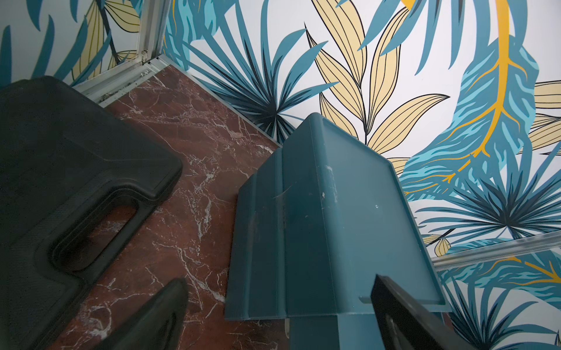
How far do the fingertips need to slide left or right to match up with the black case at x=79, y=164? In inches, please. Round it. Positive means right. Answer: -9
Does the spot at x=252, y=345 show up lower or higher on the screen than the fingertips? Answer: lower
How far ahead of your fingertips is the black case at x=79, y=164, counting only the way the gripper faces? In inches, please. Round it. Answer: 5
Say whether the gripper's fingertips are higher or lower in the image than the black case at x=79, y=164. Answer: lower
